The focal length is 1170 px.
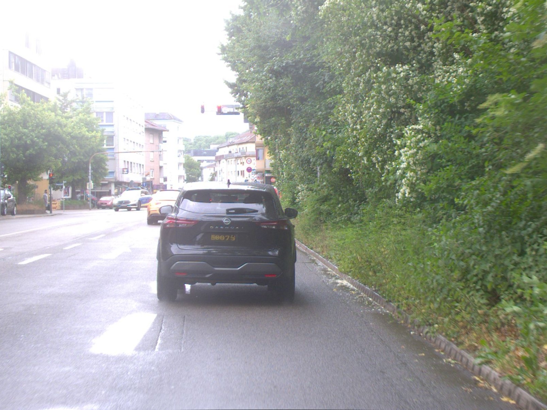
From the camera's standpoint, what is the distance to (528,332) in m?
10.00

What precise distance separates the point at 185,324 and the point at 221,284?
3.41 ft

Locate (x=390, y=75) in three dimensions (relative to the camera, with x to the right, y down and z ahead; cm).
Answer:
(149, -163, 1489)

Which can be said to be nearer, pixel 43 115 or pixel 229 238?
pixel 229 238

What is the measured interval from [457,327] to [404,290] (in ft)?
10.00

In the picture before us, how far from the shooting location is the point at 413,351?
11183 millimetres

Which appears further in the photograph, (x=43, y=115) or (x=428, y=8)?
(x=43, y=115)

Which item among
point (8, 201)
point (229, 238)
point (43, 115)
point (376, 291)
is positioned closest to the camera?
point (229, 238)

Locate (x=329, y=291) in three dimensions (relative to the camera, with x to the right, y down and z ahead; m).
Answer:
(0.84, 1.30, 17.73)

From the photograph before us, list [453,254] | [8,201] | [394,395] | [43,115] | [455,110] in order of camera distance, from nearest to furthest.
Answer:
[394,395] → [453,254] → [455,110] → [8,201] → [43,115]

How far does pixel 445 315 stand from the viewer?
11070 mm

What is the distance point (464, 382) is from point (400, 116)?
21.3ft

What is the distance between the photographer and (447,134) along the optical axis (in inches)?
540

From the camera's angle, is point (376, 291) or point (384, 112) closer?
point (384, 112)

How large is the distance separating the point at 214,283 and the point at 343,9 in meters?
4.08

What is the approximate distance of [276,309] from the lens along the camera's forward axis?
14569mm

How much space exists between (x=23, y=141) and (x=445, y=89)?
67579mm

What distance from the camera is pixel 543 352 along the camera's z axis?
8.97 metres

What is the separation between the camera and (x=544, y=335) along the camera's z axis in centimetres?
900

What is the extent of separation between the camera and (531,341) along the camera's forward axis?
9418mm

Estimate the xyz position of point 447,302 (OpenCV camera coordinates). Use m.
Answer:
(1.65, 0.92, 11.11)

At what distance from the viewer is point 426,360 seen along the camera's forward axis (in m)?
10.5

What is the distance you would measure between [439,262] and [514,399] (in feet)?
10.8
